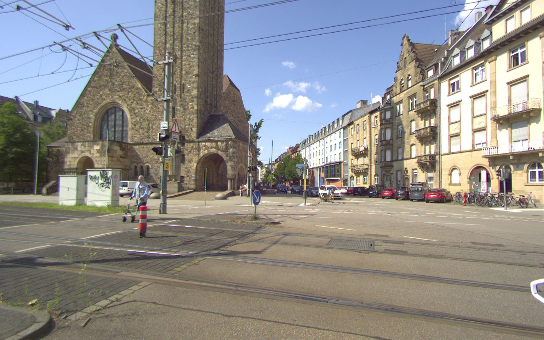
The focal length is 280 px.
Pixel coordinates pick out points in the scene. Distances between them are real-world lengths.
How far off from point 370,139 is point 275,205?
40.6 metres

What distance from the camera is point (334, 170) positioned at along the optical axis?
240 feet

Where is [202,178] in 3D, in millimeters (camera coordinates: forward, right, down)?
(37332, -9589, 771)

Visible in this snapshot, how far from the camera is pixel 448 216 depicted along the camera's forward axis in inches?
537

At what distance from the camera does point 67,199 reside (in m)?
16.7

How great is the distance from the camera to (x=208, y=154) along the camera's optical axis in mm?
37508

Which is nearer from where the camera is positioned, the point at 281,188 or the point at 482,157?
the point at 482,157

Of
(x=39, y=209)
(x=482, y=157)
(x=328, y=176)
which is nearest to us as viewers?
(x=39, y=209)

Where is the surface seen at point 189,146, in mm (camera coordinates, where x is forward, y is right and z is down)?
(35762, -10906, -3089)

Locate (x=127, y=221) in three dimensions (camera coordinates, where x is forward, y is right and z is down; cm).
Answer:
(986, -519, 169)

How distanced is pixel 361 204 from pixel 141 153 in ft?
98.8

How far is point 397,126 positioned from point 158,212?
4330 centimetres

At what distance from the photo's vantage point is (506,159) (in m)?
27.4

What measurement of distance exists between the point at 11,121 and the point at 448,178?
190ft

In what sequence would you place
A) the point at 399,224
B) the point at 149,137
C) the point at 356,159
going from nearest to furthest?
the point at 399,224
the point at 149,137
the point at 356,159

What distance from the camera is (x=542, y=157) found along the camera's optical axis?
2424 centimetres

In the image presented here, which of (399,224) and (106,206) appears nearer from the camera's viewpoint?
(399,224)

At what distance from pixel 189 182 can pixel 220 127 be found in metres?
7.76

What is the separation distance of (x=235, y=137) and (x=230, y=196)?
8020 mm

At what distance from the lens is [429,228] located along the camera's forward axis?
9.32 meters

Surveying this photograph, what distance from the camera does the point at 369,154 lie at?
55259 mm

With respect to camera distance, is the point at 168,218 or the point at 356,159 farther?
the point at 356,159

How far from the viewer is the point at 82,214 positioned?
12.1m
